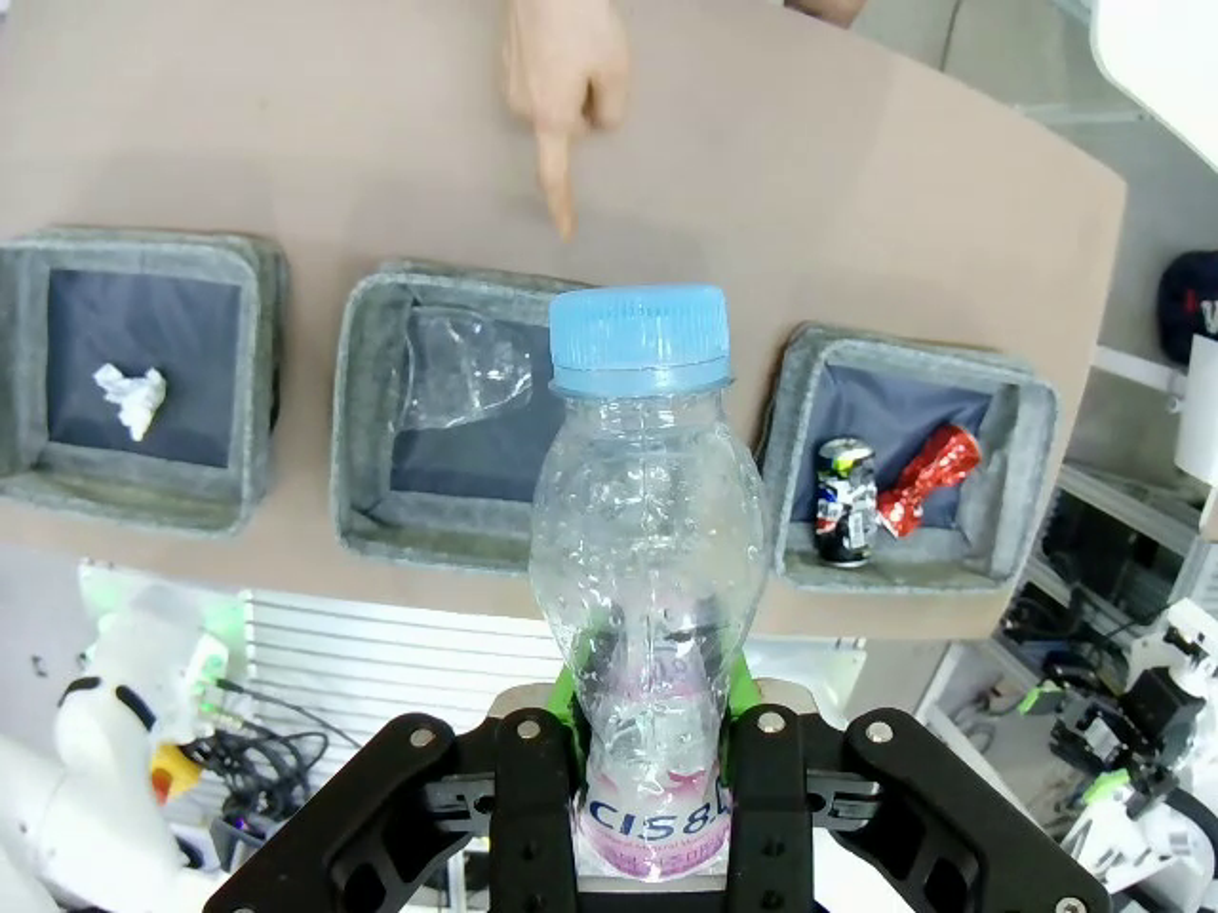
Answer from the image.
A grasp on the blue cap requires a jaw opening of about 0.017 metres.
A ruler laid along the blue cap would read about 0.028 metres.
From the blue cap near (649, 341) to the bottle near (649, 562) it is 0.033 metres.
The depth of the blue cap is 0.102 metres.
